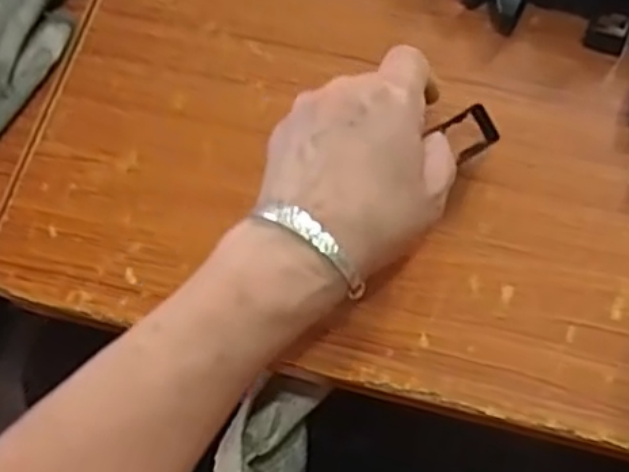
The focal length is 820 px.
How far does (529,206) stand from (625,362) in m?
0.097

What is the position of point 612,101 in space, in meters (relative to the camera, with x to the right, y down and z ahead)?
(0.167, -0.076, 0.447)

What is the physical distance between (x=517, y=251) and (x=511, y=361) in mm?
60

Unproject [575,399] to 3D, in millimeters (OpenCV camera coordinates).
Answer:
(130, 81, 391)

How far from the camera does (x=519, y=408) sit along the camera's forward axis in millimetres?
395

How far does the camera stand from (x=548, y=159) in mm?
439

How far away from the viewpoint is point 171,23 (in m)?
0.503

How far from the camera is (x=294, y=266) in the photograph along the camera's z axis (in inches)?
13.72

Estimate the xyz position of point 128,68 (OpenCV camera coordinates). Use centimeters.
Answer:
(-10.6, -9.6, 49.4)

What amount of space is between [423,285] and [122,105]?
7.99 inches

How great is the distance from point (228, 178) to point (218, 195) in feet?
0.038

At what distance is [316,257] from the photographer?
350mm

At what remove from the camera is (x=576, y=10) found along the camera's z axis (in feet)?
1.542

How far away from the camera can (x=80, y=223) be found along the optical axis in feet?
1.543

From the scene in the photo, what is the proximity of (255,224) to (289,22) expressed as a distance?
18.1 centimetres

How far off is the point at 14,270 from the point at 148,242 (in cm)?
7.4

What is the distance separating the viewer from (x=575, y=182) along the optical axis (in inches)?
17.02

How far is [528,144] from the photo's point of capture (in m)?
0.444
